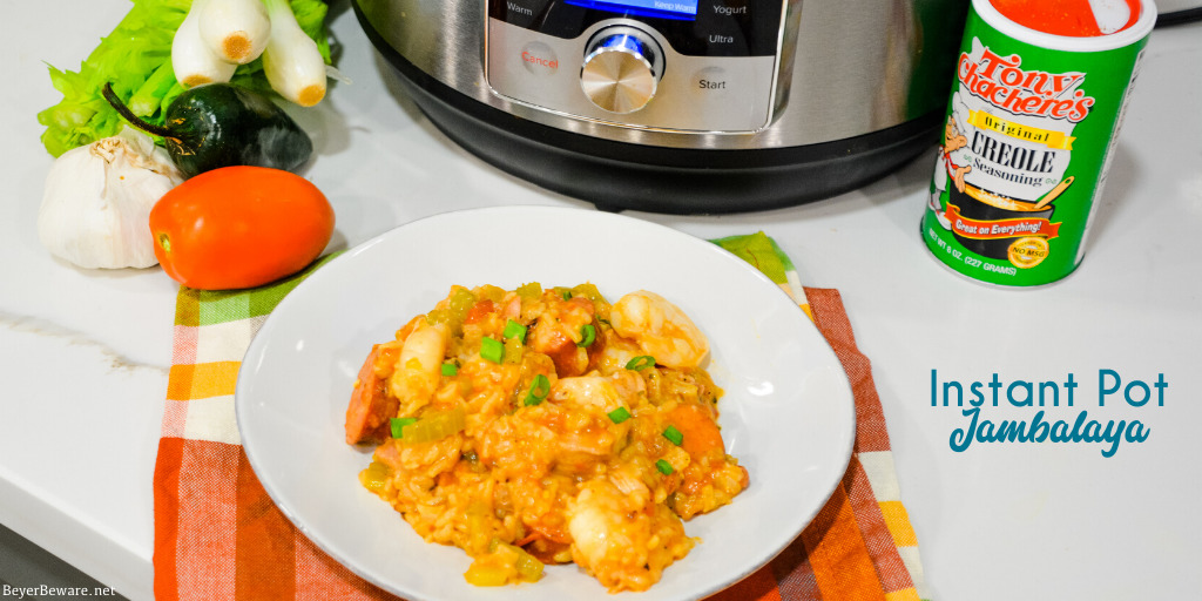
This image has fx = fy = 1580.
Operator: Which is farther out, the shrimp at (x=622, y=537) or the garlic bulb at (x=106, y=201)?
Robot: The garlic bulb.
Operator: Depth to the poblano pepper at (x=223, y=129), please. Roughly is fine.
Robot: 73 centimeters.
Operator: How far away does the roma tomato at (x=240, y=227) sit from the point where this was shot? Roughly is fine.
Robot: 69 centimeters.
Operator: distance from camera to the silver knob cap at (x=621, y=68)? Roughly is fine.
Robot: 66 centimeters.
